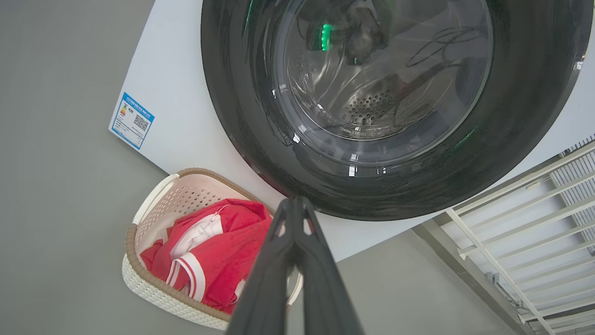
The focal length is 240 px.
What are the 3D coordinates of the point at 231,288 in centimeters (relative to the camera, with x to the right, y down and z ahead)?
(-10.8, 19.8, 39.0)

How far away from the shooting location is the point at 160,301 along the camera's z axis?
32.2 cm

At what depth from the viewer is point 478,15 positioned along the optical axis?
0.826ft

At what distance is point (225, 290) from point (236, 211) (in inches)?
5.05

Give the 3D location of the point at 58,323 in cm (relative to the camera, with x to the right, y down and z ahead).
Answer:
(-31.5, 20.6, 29.9)

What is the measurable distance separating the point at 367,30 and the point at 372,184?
225mm

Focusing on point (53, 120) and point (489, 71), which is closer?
point (489, 71)

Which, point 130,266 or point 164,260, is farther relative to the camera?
point 164,260

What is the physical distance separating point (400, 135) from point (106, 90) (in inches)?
24.88

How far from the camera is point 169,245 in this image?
0.389m

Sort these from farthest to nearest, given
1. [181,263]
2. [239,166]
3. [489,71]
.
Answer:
1. [239,166]
2. [181,263]
3. [489,71]

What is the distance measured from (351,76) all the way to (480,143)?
0.199m

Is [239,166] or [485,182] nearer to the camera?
[485,182]

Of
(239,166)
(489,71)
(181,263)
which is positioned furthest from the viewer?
(239,166)

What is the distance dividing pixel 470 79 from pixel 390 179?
0.173 metres

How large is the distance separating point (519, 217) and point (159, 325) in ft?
5.105

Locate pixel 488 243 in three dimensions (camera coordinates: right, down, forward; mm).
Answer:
(1056, 423, 1261)

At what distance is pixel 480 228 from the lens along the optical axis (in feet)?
4.072

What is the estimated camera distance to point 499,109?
28.5 cm

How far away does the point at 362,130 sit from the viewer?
383mm

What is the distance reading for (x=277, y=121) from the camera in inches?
14.32

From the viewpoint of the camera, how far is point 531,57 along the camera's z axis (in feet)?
0.803

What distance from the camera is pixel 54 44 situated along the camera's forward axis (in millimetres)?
493
